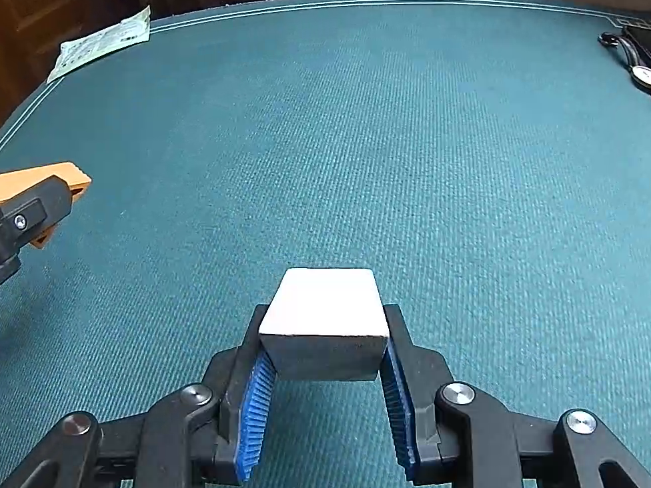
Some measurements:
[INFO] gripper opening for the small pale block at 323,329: 0.031 m
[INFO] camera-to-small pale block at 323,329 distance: 0.093 m
